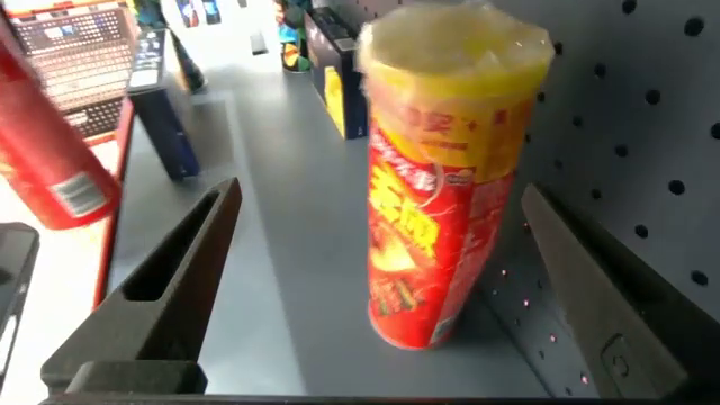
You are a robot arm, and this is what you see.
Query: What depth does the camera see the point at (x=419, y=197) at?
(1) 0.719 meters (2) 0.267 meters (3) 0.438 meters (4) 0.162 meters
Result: 4
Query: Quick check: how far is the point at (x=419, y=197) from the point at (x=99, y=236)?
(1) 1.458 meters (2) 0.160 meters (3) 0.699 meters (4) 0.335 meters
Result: 4
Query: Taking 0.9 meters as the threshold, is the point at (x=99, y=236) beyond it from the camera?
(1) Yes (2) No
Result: 2
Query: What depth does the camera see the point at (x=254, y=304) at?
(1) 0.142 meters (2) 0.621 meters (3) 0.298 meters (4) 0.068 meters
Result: 3
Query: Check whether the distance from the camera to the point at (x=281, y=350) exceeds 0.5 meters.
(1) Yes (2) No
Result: 2
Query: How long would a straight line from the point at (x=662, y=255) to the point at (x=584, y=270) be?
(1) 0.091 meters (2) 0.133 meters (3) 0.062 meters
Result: 1
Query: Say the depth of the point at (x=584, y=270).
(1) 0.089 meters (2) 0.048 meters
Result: 1
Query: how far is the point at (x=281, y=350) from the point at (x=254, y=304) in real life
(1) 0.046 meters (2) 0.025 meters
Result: 1
